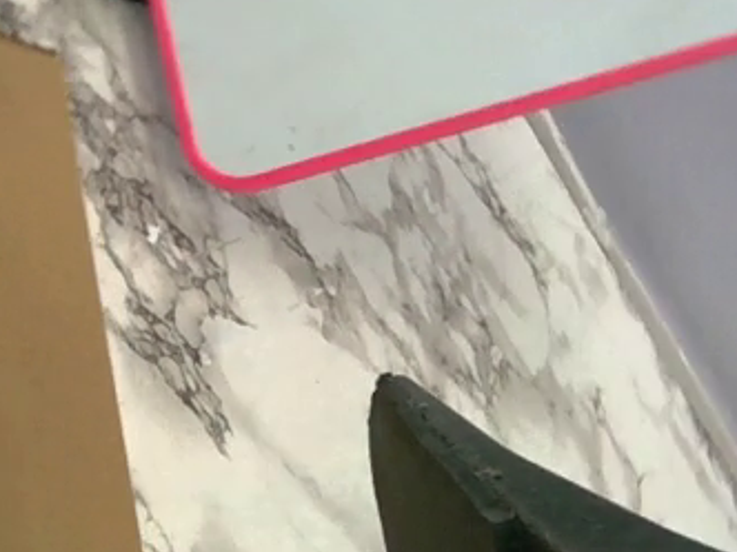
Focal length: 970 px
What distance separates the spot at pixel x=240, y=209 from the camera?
about 16.6 in
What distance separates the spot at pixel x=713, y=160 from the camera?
about 23.8 in
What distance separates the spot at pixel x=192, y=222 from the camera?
about 15.7 in
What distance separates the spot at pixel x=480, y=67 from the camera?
about 14.5 in
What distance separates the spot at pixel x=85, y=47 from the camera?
about 15.4 in
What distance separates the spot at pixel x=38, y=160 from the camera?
about 9.6 in
